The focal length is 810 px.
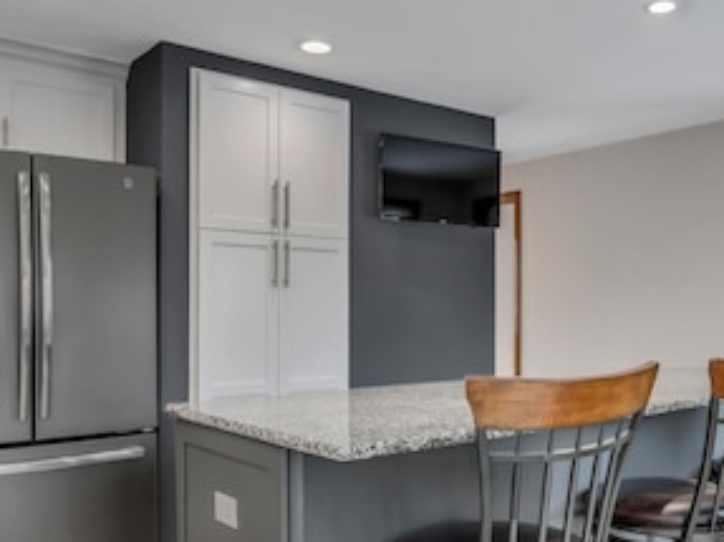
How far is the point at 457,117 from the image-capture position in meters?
4.82

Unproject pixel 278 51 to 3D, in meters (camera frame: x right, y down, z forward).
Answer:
(-0.35, -0.98, 3.86)

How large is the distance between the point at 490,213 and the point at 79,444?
2552 mm

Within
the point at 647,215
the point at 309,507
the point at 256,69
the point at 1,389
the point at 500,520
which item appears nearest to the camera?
the point at 309,507

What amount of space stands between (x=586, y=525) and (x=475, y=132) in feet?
11.6

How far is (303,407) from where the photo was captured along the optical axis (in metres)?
2.25

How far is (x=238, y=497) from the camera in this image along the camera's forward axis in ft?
6.54

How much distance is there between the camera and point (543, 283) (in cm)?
621

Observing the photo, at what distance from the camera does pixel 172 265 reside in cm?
373

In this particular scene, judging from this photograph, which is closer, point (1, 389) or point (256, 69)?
point (1, 389)

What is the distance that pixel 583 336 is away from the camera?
580 cm

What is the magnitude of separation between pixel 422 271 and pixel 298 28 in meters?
1.55

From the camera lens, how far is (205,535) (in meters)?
2.15

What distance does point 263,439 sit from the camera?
1838mm

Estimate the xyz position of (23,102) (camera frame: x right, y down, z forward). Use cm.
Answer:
(-144, -72, 387)

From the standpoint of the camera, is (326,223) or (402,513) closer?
(402,513)

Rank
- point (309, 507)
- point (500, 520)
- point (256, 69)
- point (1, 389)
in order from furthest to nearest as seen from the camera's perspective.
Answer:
1. point (256, 69)
2. point (1, 389)
3. point (500, 520)
4. point (309, 507)

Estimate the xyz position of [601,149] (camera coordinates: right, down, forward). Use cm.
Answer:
(174, -87, 574)

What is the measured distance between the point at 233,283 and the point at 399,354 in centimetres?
107

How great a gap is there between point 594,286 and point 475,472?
3.88 m

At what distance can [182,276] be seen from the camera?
3744 mm

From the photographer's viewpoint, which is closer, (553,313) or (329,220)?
(329,220)

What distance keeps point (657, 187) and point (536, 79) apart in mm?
1624
